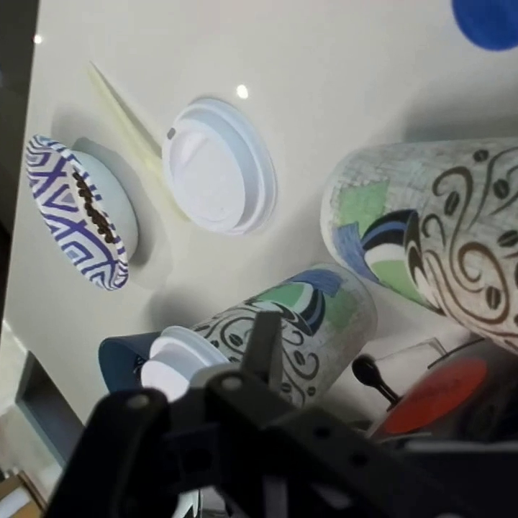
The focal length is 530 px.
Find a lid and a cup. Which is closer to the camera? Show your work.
Lid: at (219, 175), depth ≈ 33.8 cm
Cup: at (504, 227), depth ≈ 15.9 cm
Comparison: 15.9 < 33.8
Answer: cup
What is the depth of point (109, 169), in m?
0.470
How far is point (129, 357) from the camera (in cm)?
51.3
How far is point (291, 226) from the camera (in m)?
0.351
